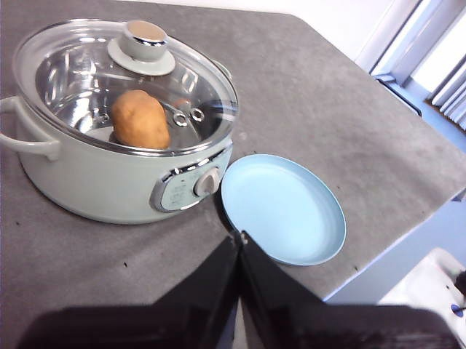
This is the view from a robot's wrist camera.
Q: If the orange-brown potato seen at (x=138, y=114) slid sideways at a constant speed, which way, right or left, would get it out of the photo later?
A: right
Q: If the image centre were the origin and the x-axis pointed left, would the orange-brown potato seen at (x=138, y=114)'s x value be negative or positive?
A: positive
